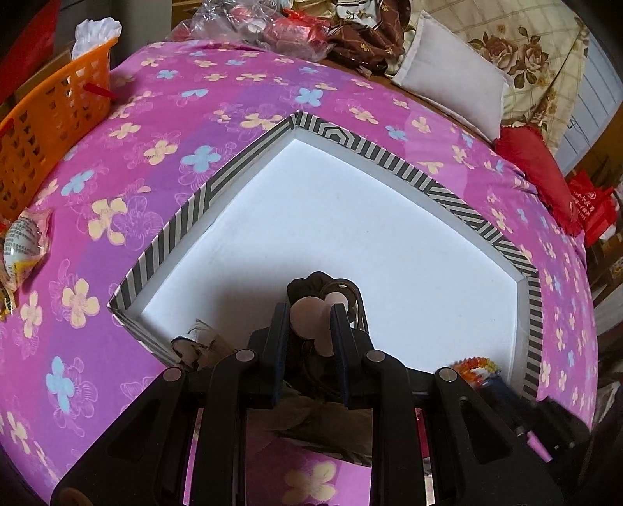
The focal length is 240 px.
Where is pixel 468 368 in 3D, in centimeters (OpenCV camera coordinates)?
(13.2, 9.4, 14.9)

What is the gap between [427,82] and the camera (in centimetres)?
50.9

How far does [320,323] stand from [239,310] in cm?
5.6

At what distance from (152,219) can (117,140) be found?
0.510 feet

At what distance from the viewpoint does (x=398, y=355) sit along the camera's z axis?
15.2cm

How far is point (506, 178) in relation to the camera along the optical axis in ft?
1.016

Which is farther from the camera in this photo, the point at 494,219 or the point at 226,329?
the point at 494,219

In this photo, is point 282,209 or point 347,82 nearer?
point 282,209

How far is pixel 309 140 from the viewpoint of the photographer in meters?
0.226

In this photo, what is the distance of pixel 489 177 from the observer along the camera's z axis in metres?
0.298

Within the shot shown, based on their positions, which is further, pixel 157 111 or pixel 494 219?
pixel 494 219

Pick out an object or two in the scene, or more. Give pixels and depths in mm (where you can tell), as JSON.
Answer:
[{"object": "white pillow", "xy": [456, 82], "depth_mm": 488}, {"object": "orange basket", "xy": [51, 117]}, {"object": "red cushion", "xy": [534, 167]}, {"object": "multicoloured bead bracelet", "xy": [471, 368]}]

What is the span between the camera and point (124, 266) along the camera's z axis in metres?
0.140

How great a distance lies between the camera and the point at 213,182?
0.484 feet

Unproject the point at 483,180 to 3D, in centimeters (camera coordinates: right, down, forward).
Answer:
(27.5, -11.7, 29.0)

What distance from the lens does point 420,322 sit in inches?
6.62

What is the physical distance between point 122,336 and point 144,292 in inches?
1.57

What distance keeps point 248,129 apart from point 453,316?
28.1cm
